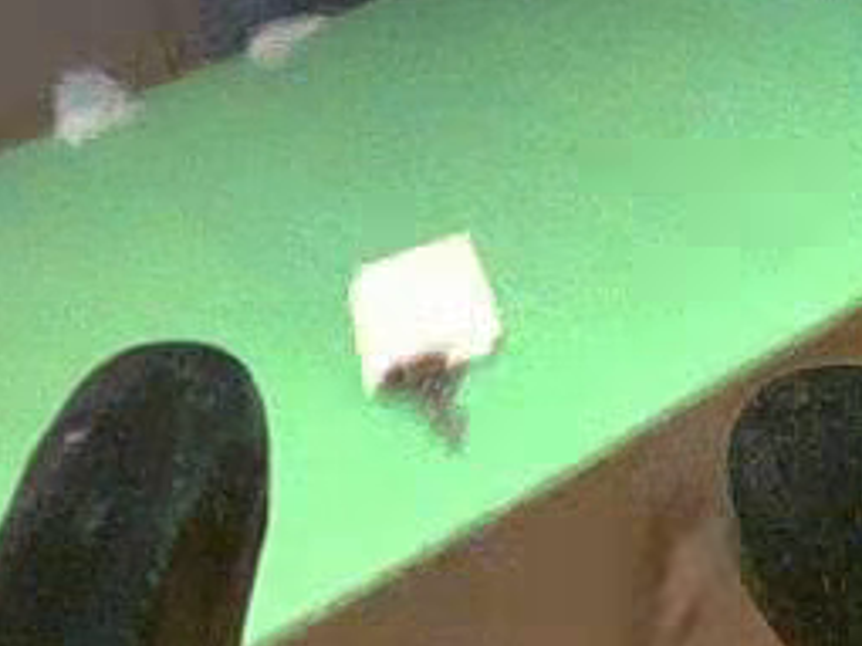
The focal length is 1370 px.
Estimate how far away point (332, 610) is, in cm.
41.3
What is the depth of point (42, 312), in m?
0.578
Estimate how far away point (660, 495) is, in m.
0.468
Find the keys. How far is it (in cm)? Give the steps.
Pixel: (424, 316)
Endpoints: (361, 360), (500, 332)
Apparent size = √((500 - 361)² + (360 - 332)²) = 142 px
Actual size ≈ 5.0 cm
Distance from the camera = focal length × actual size / apparent size = 1370 × 5.0 / 142 = 48.2 cm
